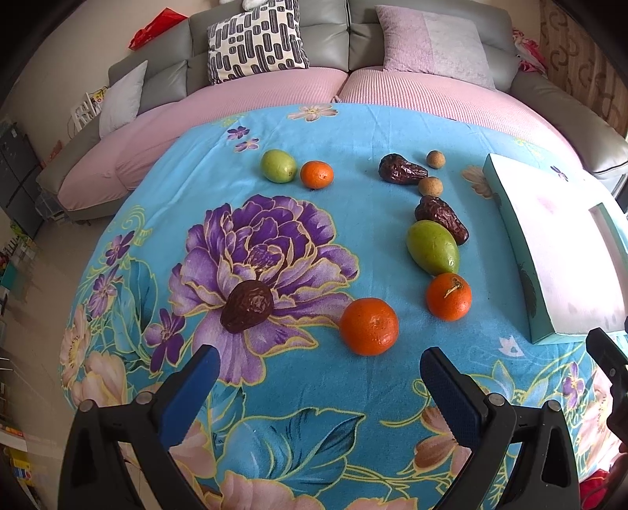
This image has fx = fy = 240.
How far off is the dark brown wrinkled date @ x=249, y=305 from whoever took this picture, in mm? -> Around 159 mm
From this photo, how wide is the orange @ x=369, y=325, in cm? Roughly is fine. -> Around 4 cm
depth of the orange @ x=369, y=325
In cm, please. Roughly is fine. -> Around 14 cm
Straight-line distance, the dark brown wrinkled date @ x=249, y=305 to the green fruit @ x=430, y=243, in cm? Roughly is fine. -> Around 14 cm
